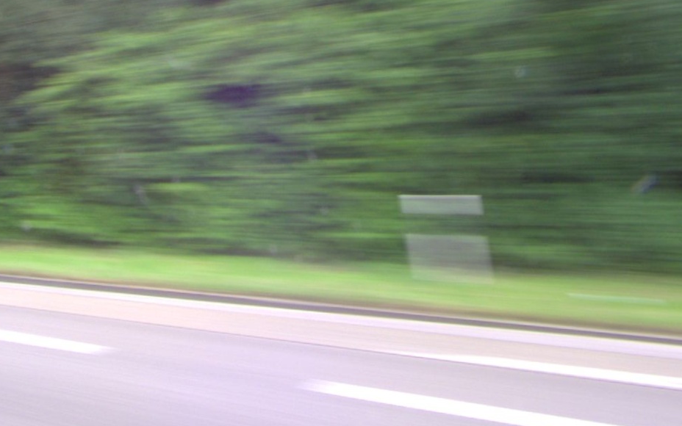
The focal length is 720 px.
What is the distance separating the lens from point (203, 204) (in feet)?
41.9

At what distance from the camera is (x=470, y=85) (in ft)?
36.7

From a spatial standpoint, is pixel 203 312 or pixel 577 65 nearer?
pixel 203 312

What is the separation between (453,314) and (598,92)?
4165mm

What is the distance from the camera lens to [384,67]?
466 inches

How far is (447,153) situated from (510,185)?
1001 millimetres

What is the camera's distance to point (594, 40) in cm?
1015

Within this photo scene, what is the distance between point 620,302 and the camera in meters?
8.30

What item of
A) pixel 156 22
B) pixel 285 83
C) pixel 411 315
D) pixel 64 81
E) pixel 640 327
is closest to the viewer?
pixel 640 327

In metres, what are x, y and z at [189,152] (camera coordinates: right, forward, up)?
(-2.78, 12.97, 1.06)

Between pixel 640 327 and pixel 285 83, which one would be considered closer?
pixel 640 327

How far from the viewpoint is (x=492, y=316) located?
8.14 metres

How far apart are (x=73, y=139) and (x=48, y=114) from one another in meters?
1.30

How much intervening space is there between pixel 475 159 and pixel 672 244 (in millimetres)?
2792

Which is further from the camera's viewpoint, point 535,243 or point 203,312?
point 535,243

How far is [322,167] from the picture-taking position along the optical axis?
462 inches

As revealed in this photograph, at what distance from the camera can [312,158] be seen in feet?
39.3

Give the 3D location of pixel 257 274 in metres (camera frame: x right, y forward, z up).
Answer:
(-1.20, 10.22, -0.84)

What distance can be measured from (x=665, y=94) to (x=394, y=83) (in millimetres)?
3731

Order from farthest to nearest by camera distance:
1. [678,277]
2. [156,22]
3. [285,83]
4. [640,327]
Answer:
[156,22]
[285,83]
[678,277]
[640,327]

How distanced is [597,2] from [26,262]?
9.43 m

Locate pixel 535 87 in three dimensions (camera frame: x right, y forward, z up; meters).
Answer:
(2.65, 10.34, 1.68)

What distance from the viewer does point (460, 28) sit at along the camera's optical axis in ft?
37.7
